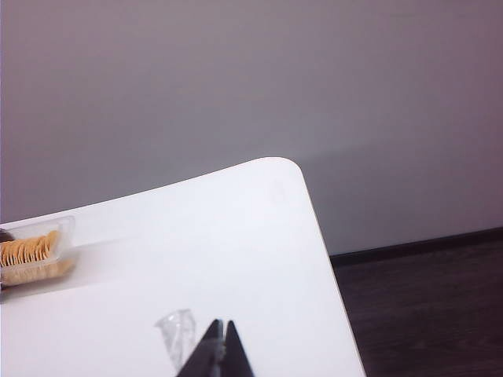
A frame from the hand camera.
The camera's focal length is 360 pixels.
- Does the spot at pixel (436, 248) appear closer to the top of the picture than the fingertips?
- Yes.
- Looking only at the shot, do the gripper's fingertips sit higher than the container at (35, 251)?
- No.
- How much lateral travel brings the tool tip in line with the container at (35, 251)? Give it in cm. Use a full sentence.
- The sideways correction needed to align the end effector with the container at (35, 251) is 22.0 cm to the left.
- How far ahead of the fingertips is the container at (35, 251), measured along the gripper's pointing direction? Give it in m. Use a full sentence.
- For the fingertips to be even with the container at (35, 251), the arm must advance 0.211 m.
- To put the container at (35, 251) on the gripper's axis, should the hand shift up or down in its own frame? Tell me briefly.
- Move the gripper down.
